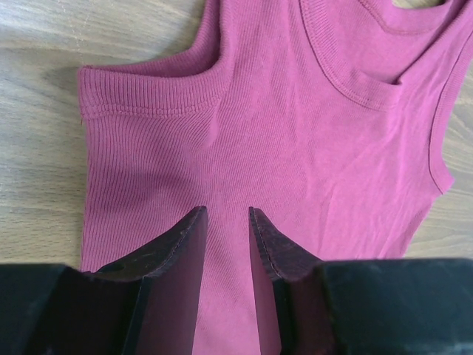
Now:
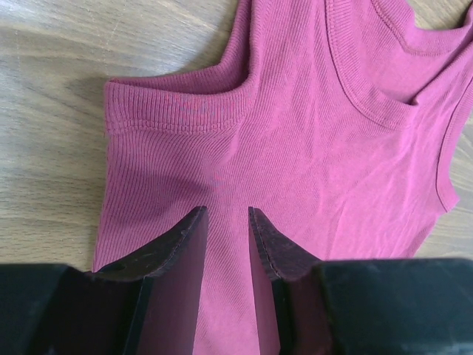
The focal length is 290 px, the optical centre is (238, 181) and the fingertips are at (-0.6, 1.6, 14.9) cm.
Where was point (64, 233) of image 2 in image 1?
[51, 221]
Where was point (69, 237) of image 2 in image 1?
[56, 224]
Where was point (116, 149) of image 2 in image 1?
[93, 134]
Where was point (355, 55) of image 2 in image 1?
[333, 37]
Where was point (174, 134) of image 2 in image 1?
[149, 118]
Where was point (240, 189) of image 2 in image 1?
[224, 174]
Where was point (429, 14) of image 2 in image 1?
out of view
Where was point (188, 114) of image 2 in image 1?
[161, 97]
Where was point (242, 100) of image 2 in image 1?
[214, 82]
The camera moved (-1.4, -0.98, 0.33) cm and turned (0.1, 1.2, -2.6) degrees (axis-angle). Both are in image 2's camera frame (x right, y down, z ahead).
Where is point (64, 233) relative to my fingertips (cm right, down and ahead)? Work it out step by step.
In image 1: (51, 221)
Lens distortion: small
Without the rotation = (51, 221) rotated by (-0.1, -1.2, 2.6) degrees = (41, 213)
Disparity in x = 41 - 64 = -23 px
Pixels from centre = 41 - 238 = -197 px
Depth = (focal length · move right - pixels from centre · move ahead) / disparity = (290 · (-1.4) - (-197) · 0.33) / (-23) = (-406 - (-65.01)) / (-23) = -340.99 / (-23) = 14.8 cm
Right of the camera = (x - centre x) · depth / focal length = (64 - 238) · 14.8 / 290 = -8.9 cm
Down from the camera = (y - centre y) · depth / focal length = (233 - 181) · 14.8 / 290 = 2.7 cm
From the fingertips = (right, down, depth) - fingertips = (-8.9, 2.7, 14.8) - (-0.6, 1.6, 14.9) = (-8.3, 1.1, -0.1) cm
Between the fingers? no
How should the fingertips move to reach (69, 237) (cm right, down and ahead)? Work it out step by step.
In image 1: (56, 224)
Lens distortion: small
Without the rotation = (56, 224) rotated by (-0.1, -1.2, 2.6) degrees = (46, 217)
Disparity in x = 46 - 69 = -23 px
Pixels from centre = 46 - 238 = -192 px
Depth = (focal length · move right - pixels from centre · move ahead) / disparity = (290 · (-1.4) - (-192) · 0.33) / (-23) = (-406 - (-63.36)) / (-23) = -342.64 / (-23) = 14.9 cm
Right of the camera = (x - centre x) · depth / focal length = (69 - 238) · 14.9 / 290 = -8.7 cm
Down from the camera = (y - centre y) · depth / focal length = (237 - 181) · 14.9 / 290 = 2.9 cm
From the fingertips = (right, down, depth) - fingertips = (-8.7, 2.9, 14.9) - (-0.6, 1.6, 14.9) = (-8.1, 1.3, 0.0) cm
Between the fingers? no
